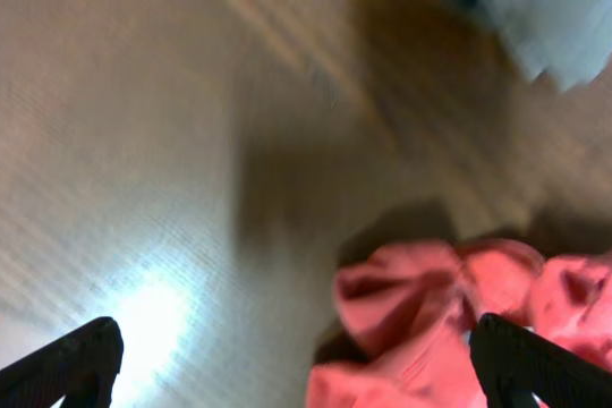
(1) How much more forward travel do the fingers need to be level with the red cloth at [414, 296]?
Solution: about 77 millimeters
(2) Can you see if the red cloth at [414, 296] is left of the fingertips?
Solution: no
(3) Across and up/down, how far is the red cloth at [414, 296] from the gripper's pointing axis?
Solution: right by 60 millimeters, then down by 52 millimeters
